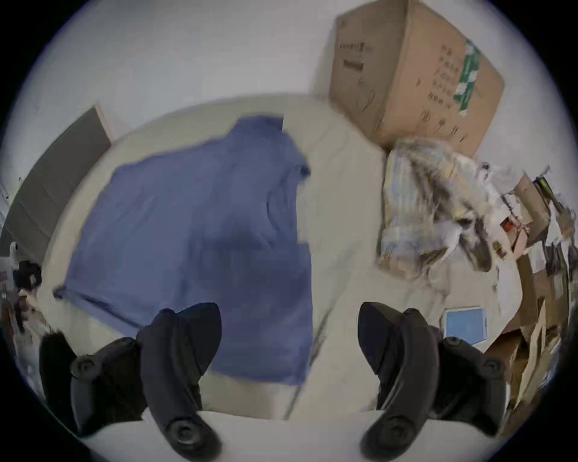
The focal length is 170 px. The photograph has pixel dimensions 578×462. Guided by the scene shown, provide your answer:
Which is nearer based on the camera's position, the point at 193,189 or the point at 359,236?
the point at 359,236

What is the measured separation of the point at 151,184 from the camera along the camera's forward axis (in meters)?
0.325

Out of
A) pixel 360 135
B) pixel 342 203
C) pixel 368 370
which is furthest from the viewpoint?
pixel 360 135

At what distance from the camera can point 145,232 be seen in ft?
0.836

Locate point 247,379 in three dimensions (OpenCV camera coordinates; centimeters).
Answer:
(-5.0, 17.8, 15.0)

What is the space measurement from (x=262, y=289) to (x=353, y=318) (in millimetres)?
129

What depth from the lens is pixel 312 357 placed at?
0.171 metres

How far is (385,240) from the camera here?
25.5cm

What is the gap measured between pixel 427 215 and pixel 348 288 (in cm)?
22.4

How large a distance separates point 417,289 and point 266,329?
24.0cm

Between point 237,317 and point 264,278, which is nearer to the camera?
point 237,317

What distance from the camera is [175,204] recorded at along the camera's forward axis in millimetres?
292

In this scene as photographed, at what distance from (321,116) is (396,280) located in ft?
1.942

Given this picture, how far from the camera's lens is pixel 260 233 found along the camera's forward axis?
25.8 centimetres

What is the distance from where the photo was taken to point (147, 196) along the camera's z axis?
0.992 feet

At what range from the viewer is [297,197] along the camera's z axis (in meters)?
0.308

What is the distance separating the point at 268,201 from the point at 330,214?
0.361ft

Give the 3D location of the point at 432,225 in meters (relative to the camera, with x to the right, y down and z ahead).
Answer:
(0.262, -0.010, 0.241)

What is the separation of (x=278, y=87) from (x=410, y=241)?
963 millimetres

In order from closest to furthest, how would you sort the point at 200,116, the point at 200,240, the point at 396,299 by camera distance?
the point at 396,299
the point at 200,240
the point at 200,116

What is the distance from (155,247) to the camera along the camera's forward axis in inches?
9.46

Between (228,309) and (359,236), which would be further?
(359,236)

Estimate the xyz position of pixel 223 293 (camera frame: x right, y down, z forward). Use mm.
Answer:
(-88, 83, 208)
